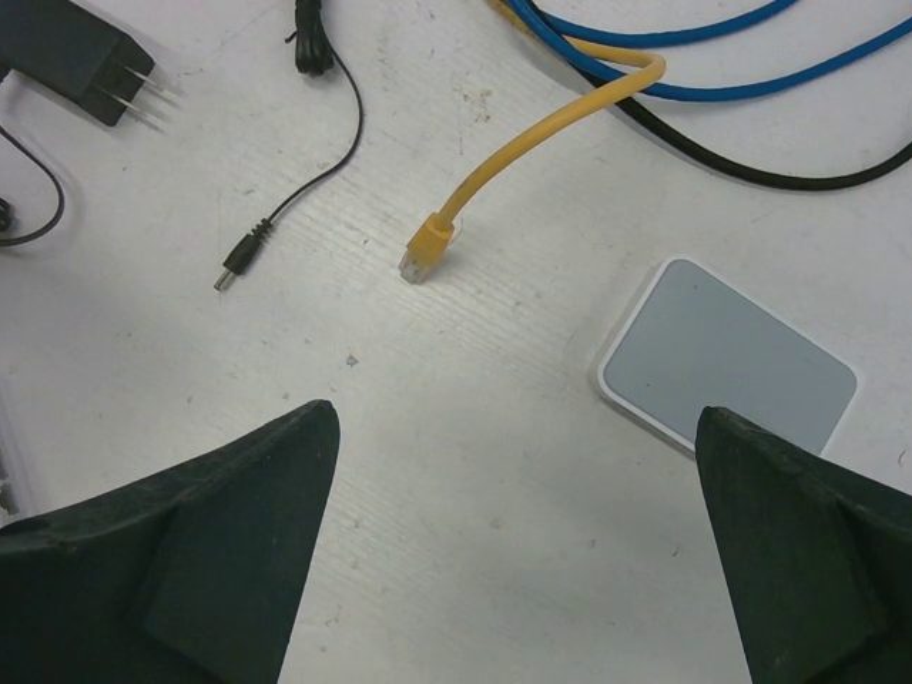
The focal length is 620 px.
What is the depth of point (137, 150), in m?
0.26
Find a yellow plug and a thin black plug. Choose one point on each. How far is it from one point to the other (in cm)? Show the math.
Yellow plug: pixel (429, 241), depth ≈ 23.7 cm
Thin black plug: pixel (245, 252), depth ≈ 25.9 cm
Offset in the image plane ≈ 8.1 cm
Depth offset = 25.9 - 23.7 = 2.2 cm
Distance = sqrt(offset in the image plane^2 + depth offset^2) = sqrt(8.1^2 + 2.2^2) = 8.4 cm
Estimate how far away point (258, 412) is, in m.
0.26
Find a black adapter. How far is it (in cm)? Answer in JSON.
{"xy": [43, 36], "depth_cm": 23.8}
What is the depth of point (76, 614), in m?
0.06
